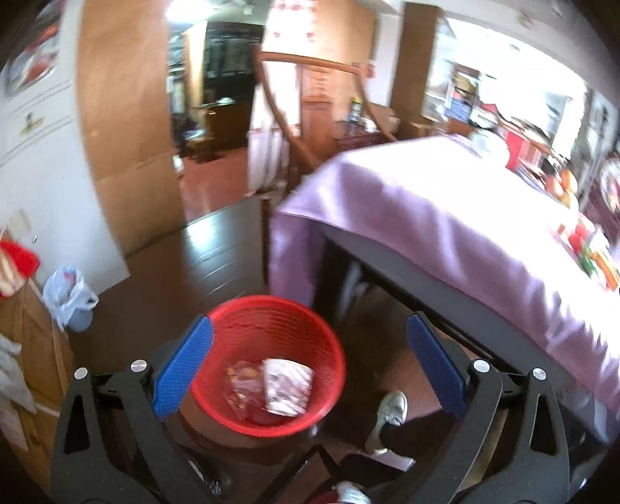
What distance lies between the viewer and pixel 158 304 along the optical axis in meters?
0.93

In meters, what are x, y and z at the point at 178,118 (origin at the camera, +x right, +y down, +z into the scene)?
(-2.003, -1.965, 2.815)

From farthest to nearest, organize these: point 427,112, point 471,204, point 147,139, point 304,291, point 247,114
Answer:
point 247,114
point 427,112
point 147,139
point 304,291
point 471,204

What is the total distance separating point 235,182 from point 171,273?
1280 millimetres

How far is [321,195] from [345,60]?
2315 mm

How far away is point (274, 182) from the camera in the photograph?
200.2cm

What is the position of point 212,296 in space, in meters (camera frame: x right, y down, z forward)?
(-0.455, 0.223, 1.025)

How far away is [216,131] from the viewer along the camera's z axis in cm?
267.0

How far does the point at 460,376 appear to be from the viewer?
0.06m

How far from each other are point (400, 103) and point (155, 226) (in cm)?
257.3

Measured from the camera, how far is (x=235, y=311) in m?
0.34

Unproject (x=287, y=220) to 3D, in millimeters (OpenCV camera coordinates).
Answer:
(-32, -39, 330)

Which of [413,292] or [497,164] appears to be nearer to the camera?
[413,292]

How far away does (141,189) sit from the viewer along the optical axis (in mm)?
1147

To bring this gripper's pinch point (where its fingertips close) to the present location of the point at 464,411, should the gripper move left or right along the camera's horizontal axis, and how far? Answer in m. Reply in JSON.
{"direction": "right", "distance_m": 0.049}

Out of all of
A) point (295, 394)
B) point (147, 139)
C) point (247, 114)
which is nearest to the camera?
point (295, 394)

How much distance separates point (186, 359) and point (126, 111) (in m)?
1.44

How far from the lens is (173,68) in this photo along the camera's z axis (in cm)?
257.0

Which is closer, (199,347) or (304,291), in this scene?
(199,347)

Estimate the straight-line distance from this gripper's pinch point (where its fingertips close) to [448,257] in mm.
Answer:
174

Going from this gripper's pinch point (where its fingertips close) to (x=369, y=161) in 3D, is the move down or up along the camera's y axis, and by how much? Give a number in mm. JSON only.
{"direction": "up", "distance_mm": 146}

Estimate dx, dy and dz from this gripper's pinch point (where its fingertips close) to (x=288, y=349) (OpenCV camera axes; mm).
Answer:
(-39, 142, 261)

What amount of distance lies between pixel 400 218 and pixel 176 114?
394.8cm

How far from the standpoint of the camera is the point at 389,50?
182.7 centimetres

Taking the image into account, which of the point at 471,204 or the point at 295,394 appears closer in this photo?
the point at 471,204

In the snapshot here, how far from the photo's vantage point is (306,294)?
0.49 metres

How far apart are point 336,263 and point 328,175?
0.17 m
